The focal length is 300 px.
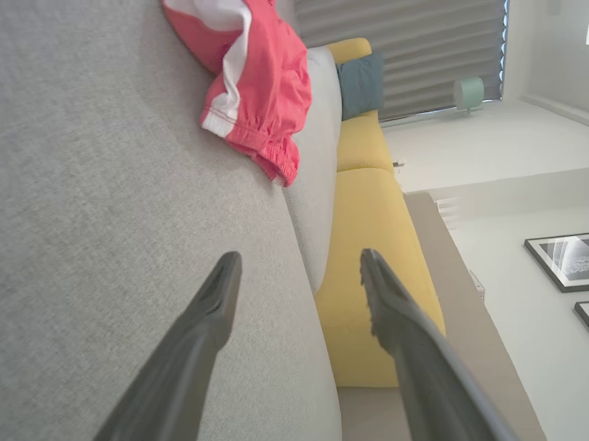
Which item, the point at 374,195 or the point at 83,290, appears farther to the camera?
the point at 374,195

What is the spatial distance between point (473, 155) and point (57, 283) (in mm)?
2686

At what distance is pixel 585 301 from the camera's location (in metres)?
1.276

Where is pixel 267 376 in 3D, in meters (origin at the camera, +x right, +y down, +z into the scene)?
(-0.027, 0.157, 0.292)

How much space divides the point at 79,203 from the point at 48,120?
3.7cm

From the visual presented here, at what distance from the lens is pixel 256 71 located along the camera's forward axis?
0.213 meters

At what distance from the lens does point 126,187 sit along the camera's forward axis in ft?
0.540

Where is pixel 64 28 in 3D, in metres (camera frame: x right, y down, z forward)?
(-0.110, -0.092, 0.143)

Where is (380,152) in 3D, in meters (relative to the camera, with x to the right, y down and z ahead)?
(0.547, -0.437, 1.920)

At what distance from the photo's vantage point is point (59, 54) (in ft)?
0.455

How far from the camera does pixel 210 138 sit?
0.257 metres

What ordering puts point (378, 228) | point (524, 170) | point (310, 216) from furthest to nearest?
point (524, 170) > point (378, 228) > point (310, 216)

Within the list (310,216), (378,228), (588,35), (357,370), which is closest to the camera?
(310,216)

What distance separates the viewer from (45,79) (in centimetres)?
13.1

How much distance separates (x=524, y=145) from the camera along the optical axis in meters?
2.233

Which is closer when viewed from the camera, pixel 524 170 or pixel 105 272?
pixel 105 272

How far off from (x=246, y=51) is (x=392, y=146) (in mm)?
2888

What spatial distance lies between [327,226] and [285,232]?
0.525 meters

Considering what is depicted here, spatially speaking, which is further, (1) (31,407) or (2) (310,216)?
(2) (310,216)

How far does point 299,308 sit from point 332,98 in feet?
5.189

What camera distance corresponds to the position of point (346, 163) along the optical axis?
182.4cm

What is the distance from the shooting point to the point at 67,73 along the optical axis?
0.141 meters

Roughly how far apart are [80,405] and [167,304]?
66 millimetres
